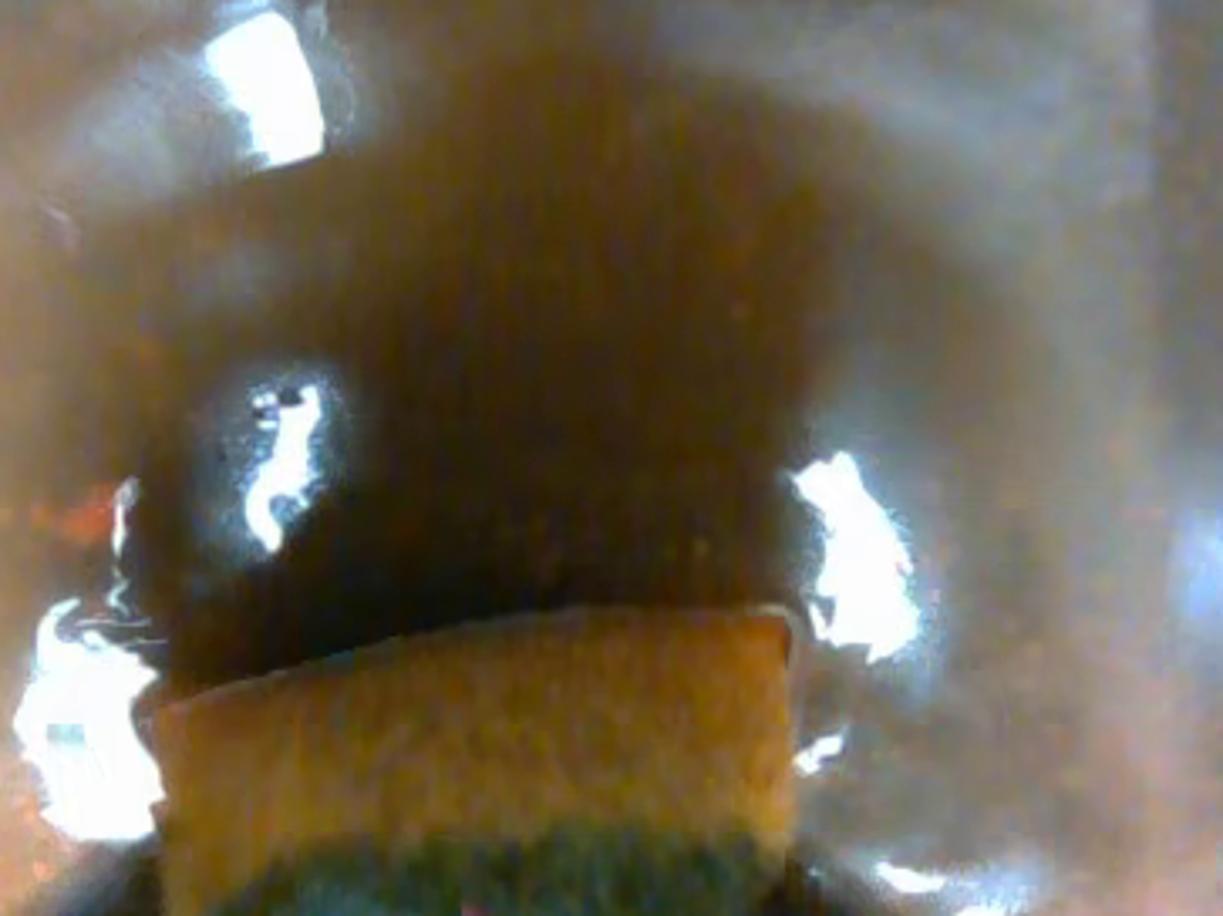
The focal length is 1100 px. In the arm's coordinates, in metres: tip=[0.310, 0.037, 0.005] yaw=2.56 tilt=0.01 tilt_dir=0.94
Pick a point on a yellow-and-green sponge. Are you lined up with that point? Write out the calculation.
Yellow-and-green sponge: at (463, 756)
Where the gripper would land: (449, 864)
Gap right in the picture ≈ 0.001 m
Gap up in the picture ≈ 0.019 m
Picture right, in the arm's axes = (cos(yaw), sin(yaw)) = (cos(2.56), sin(2.56)) = (-0.836, 0.549)
Picture up, in the arm's axes = (-sin(yaw), cos(yaw)) = (-0.549, -0.836)
Move = gap right · picture right + gap up · picture up = 0.001 · (-0.836, 0.549) + 0.019 · (-0.549, -0.836) = (-0.011, -0.015) m
New position = tip + move = (0.310, 0.037) + (-0.011, -0.015) = (0.299, 0.022) m
Distance to move = √((-0.011)² + (-0.015)²) = 0.019 m
Lined up (within 0.02 m)? 0.019 < 0.02, so yes
